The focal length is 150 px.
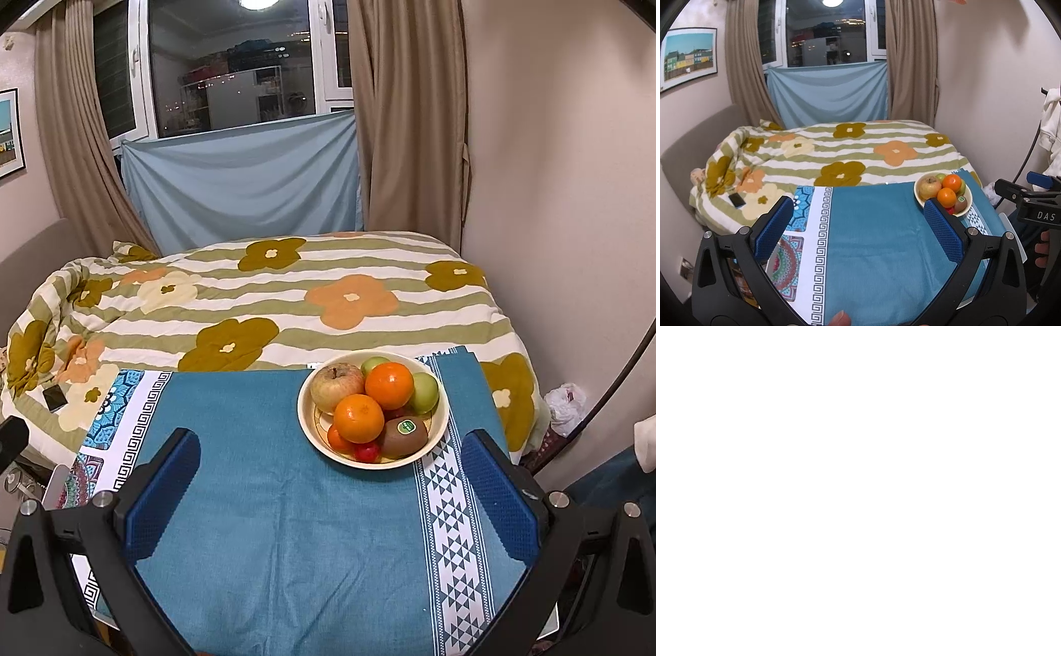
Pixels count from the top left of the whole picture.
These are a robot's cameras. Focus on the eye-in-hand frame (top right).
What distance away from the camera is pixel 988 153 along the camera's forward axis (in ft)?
2.662

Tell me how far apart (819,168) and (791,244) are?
60.9cm

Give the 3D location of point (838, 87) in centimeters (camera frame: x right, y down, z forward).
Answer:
(-22.7, -69.3, 152.2)

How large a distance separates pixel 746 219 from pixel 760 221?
72.5 centimetres

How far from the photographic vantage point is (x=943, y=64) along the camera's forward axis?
3.769 ft

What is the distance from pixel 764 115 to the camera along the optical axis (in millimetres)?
1505

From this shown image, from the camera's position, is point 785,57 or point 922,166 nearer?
point 922,166

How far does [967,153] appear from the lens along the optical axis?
1.052 meters

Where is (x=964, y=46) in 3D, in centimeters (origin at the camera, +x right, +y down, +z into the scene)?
(85.4, -87.3, 80.4)

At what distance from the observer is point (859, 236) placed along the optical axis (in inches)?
13.84

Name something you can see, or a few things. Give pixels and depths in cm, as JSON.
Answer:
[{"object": "apple", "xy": [929, 187], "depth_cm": 39.9}, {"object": "blue tablecloth", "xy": [873, 238], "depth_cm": 34.3}, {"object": "kiwi", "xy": [960, 202], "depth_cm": 35.8}, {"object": "cream bowl", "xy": [918, 198], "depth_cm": 40.3}, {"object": "phone", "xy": [737, 200], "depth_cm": 64.1}, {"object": "flowered quilt", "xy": [836, 151], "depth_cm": 106.5}]

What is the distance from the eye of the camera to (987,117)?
2.568 ft

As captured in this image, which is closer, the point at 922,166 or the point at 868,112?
the point at 922,166

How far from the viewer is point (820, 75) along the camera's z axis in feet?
4.660

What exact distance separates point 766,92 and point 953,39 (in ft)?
6.303

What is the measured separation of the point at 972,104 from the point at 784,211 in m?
1.313

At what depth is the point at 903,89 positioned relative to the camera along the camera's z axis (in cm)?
140.6

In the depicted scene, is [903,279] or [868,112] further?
[868,112]
